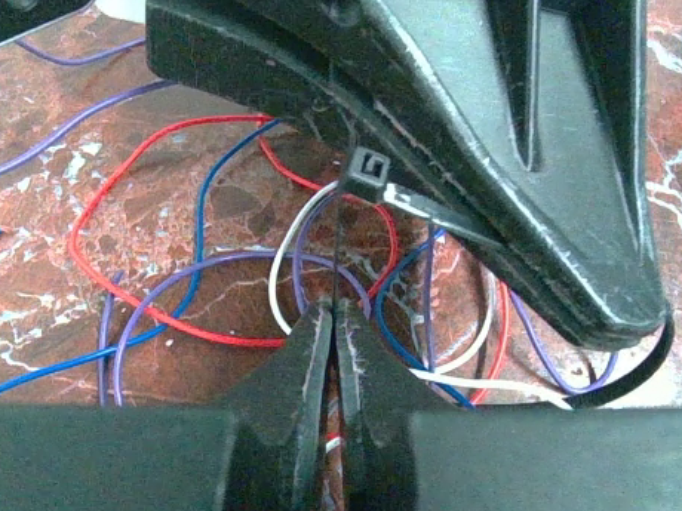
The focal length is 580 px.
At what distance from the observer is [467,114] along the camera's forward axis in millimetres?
111

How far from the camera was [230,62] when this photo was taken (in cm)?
12.3

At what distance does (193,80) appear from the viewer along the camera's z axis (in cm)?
13.0

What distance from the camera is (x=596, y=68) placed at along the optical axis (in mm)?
126

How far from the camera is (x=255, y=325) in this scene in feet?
0.552

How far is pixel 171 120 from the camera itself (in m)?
0.209

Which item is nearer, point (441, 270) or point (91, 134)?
point (441, 270)

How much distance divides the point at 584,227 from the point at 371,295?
0.260 ft

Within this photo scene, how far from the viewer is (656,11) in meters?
0.260

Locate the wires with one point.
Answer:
(275, 270)

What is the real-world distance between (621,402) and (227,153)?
0.146 m

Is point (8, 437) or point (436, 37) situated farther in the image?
point (436, 37)

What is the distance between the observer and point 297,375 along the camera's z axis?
0.311 feet

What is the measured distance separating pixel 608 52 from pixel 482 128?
4.0 centimetres

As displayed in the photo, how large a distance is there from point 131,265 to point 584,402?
13.8 cm

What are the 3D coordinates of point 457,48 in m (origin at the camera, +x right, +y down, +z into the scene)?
(0.024, -0.043, 0.118)

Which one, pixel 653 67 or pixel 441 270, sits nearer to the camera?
pixel 441 270

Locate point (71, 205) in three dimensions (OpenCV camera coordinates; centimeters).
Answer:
(-8.8, -1.6, 18.7)
